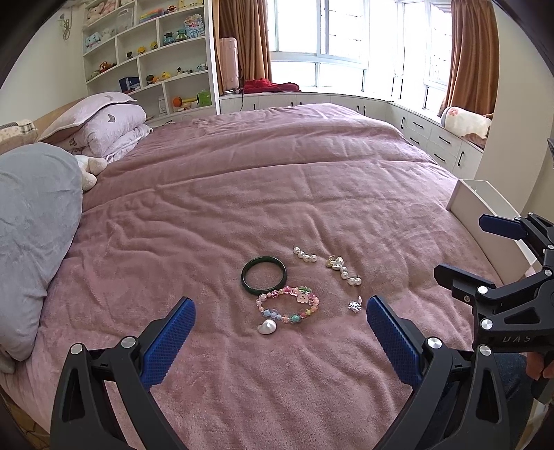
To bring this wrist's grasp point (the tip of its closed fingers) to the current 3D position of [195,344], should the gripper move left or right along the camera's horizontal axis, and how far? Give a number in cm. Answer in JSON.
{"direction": "left", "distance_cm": 11.4}

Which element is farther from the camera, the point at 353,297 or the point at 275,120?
the point at 275,120

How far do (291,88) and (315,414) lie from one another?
2149 millimetres

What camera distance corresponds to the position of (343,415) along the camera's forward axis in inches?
6.42

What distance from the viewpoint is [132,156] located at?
72.6 centimetres

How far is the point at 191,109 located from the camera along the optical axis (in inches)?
50.83

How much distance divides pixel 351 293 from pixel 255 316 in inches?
5.94

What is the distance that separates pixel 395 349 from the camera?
7.8 cm

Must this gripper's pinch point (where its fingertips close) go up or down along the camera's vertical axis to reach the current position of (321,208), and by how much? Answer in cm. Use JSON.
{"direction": "up", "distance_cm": 10.2}

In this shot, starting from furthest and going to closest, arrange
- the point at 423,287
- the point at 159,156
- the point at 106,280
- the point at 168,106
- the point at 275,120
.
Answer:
1. the point at 168,106
2. the point at 275,120
3. the point at 159,156
4. the point at 106,280
5. the point at 423,287

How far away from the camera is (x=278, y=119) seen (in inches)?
40.73

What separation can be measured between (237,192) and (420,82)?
286.2 cm

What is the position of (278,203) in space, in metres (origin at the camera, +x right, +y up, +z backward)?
(-0.002, 0.081, -0.475)

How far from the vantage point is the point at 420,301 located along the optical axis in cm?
28.1

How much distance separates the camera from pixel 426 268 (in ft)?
1.06

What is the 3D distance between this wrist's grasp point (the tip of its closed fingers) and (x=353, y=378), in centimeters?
16.7

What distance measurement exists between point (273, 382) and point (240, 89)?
7.220 ft

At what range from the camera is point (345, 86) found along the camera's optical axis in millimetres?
2137

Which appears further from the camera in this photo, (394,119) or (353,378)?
(394,119)

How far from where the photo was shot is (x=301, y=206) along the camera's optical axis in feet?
1.52

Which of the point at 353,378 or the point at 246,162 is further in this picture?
the point at 246,162

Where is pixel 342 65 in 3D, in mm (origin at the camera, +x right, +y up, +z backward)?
(780, 2140, -1886)

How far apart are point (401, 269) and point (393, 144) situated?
660 millimetres

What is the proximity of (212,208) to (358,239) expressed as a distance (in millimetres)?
334

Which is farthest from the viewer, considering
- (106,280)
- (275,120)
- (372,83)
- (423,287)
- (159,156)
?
(372,83)

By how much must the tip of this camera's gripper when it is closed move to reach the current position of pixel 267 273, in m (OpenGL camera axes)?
(-0.018, -0.022, -0.212)

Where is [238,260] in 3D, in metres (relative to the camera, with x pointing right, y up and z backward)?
(-0.072, -0.036, -0.365)
